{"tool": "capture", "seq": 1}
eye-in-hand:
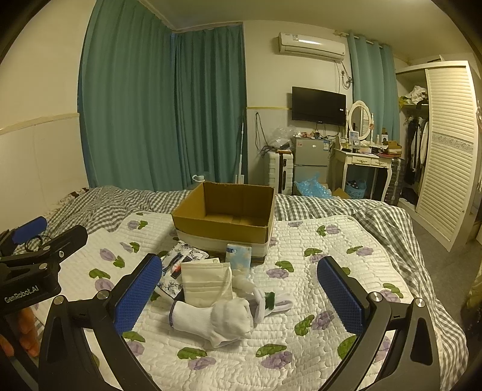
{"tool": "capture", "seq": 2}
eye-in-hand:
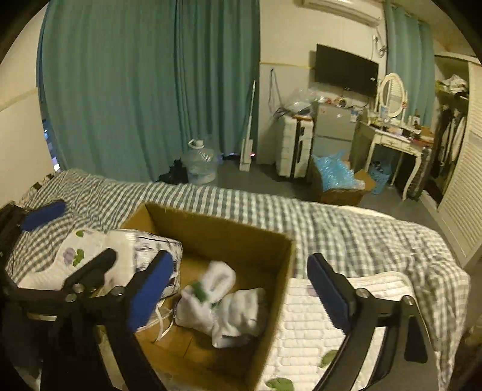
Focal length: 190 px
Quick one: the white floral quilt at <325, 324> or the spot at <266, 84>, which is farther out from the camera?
The spot at <266, 84>.

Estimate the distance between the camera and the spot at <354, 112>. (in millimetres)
Roughly 1315 mm.

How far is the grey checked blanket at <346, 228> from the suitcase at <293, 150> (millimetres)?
Roughly 1358 mm.

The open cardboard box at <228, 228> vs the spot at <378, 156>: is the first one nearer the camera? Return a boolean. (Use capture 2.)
True

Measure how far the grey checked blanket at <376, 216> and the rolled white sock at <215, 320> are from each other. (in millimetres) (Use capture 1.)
Roughly 506 mm.

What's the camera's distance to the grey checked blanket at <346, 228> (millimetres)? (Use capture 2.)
Roughly 366 mm.

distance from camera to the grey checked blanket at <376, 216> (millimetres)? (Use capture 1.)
Roughly 444 mm.

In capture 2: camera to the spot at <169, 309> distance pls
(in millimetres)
Roughly 232 mm.

